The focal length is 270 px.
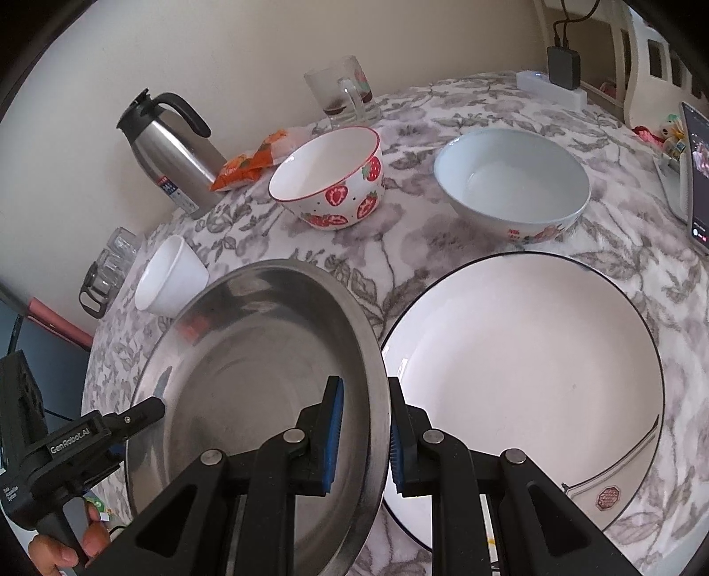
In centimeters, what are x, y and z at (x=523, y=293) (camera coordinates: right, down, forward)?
(10.3, -1.2, 14.9)

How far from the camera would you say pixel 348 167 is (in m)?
0.265

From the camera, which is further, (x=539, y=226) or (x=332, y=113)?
(x=332, y=113)

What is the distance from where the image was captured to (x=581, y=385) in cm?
12.1

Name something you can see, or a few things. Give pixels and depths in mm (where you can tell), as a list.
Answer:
- small white bowl (170,278): 254 mm
- glass mug (341,92)
- steel thermos (173,150): 314 mm
- pale blue bowl (509,186): 180 mm
- strawberry bowl (333,177)
- round steel plate (248,354): 175 mm

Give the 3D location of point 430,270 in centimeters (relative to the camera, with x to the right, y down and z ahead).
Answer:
(5.3, -3.1, 19.5)

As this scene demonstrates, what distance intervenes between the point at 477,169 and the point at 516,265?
0.317 ft

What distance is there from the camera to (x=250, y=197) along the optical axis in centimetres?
36.3

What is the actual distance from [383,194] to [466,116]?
181 millimetres

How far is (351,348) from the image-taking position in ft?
0.430

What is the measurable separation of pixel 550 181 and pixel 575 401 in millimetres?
162

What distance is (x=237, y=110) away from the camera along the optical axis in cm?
39.4

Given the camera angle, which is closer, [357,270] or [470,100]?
[357,270]

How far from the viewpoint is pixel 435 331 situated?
6.28 inches

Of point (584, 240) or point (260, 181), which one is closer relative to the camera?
point (584, 240)

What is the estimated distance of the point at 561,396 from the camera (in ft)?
0.408

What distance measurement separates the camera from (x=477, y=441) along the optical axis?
135 mm

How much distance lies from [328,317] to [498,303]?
0.343 ft
